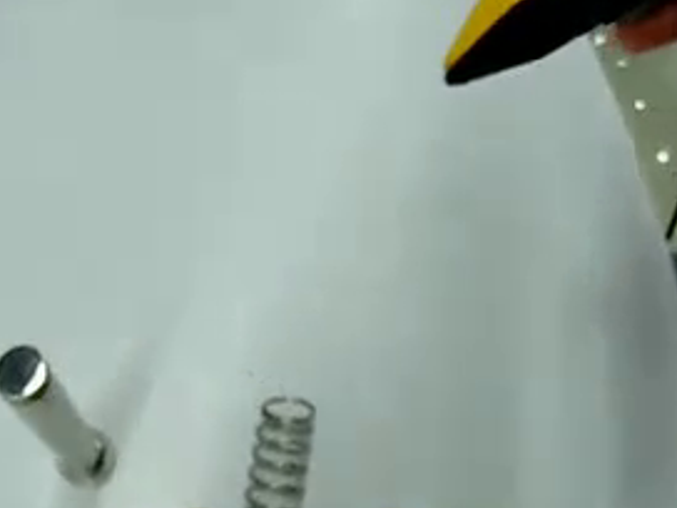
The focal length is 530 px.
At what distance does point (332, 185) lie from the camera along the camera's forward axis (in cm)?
21.5

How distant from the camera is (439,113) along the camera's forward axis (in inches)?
10.42

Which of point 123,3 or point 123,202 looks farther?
point 123,3

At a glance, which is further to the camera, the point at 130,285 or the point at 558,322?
the point at 558,322

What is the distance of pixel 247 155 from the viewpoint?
0.713 ft

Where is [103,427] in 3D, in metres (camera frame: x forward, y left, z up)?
(0.135, 0.067, -0.050)

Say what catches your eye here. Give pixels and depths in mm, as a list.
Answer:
- pin (56, 417): 93 mm
- spring (277, 486): 135 mm

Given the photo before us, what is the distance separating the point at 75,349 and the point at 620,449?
7.44 inches

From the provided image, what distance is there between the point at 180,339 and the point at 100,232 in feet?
0.178

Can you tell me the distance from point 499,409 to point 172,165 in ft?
0.508

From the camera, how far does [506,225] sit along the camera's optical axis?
0.220m

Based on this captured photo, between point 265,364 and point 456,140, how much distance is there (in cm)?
15.3

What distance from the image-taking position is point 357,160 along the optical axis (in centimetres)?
22.8

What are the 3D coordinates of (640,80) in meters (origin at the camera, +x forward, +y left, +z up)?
(2.606, -1.782, 1.006)

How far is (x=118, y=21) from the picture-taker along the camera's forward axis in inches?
10.94

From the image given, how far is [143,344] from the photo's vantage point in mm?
155

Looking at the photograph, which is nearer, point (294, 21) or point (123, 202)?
point (123, 202)

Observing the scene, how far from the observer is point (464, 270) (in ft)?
0.654
